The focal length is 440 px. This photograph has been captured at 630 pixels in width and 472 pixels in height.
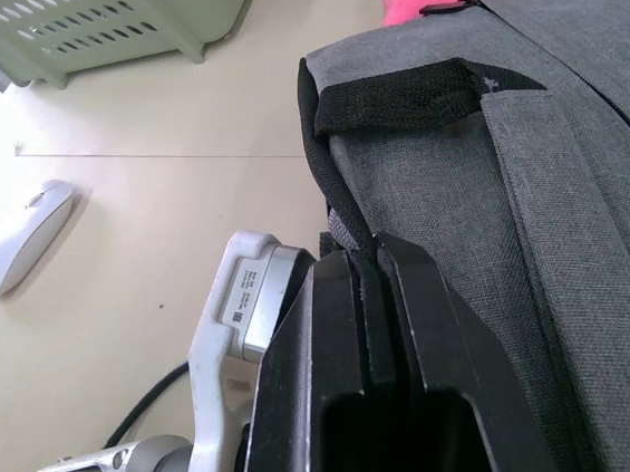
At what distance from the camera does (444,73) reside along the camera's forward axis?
0.124 m

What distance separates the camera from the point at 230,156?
0.314 m

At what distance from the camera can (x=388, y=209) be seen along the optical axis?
0.119 meters

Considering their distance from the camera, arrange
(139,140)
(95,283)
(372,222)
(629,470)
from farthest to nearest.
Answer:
(139,140), (95,283), (372,222), (629,470)

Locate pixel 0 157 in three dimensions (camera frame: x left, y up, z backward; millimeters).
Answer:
(331, 82, -456)

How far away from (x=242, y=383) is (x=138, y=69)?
403 mm

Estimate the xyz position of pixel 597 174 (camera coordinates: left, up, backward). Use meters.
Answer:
(-0.076, 0.016, -0.116)

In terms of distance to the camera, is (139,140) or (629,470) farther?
(139,140)

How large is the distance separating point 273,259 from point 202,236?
0.168m

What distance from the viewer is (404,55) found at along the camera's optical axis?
0.576 feet

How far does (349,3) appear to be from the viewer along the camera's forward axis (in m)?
0.353

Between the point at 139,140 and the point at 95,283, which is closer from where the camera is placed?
the point at 95,283

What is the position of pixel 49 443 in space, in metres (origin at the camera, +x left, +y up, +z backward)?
(0.150, -0.117, -0.247)

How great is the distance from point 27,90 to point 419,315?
60.8cm

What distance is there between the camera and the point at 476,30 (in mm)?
183

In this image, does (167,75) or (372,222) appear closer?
(372,222)

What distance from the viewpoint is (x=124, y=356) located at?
258mm

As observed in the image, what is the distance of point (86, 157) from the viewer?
389mm

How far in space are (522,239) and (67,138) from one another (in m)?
0.442

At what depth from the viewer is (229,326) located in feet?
0.410

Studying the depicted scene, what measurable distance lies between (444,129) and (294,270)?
0.196 feet

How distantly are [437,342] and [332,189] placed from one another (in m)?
0.067

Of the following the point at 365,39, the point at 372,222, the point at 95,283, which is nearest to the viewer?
the point at 372,222
